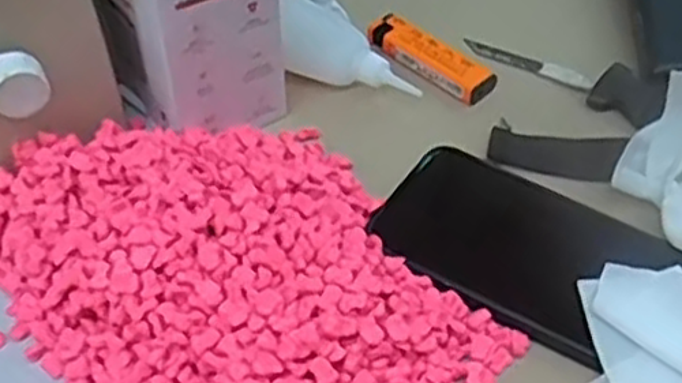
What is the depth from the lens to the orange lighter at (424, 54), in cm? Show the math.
Edge pixels: (372, 24), (489, 93)
Actual size across the view ≈ 7.8 cm
Size in pixels = √((489 − 372)² + (93 − 24)²) = 136 px
Focal length ≈ 870 px
Distance from the camera = focal length × actual size ÷ size in pixels = 870 × 7.8 ÷ 136 = 49.9 cm
